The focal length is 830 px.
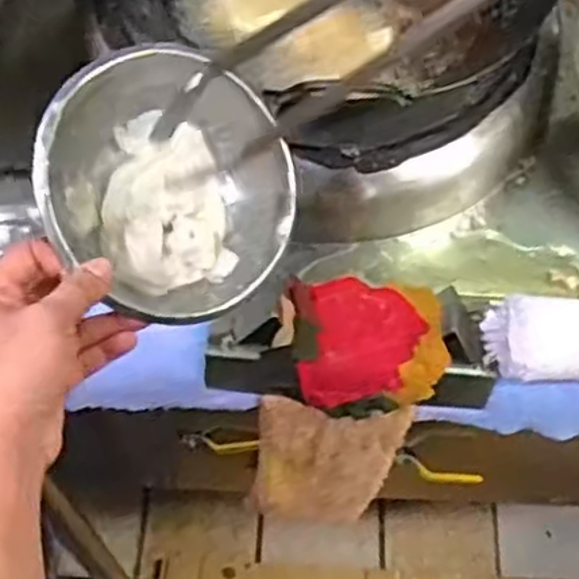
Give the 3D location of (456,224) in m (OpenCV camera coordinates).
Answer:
(0.181, -0.070, 0.887)

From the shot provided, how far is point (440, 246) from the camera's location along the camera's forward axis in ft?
2.89

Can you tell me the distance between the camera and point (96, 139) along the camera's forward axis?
548 mm

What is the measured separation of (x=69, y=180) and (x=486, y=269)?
1.550 ft

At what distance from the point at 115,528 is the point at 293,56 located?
92.8 cm

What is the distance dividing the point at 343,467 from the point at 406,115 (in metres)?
0.37

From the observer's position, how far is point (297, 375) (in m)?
0.71

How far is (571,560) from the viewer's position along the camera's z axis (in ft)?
4.60

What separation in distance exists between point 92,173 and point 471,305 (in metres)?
0.38

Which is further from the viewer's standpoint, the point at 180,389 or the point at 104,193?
the point at 180,389

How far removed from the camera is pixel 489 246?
0.87 m

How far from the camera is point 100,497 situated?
1.41 metres

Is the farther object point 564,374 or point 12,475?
point 564,374

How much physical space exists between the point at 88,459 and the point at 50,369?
1020mm

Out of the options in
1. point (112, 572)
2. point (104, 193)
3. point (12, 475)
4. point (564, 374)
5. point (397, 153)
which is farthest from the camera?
point (112, 572)

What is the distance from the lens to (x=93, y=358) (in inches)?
20.07

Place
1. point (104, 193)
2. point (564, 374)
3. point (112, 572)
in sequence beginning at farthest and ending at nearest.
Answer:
point (112, 572) → point (564, 374) → point (104, 193)

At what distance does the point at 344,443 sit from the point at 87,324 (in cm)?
36.5

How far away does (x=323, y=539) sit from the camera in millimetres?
1411

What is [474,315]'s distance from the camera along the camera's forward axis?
2.468 ft

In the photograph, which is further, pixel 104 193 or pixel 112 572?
pixel 112 572

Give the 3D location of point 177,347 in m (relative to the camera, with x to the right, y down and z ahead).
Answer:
(-0.095, 0.049, 0.720)

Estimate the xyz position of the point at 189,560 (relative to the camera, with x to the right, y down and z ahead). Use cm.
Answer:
(-16.0, 43.9, 138.0)
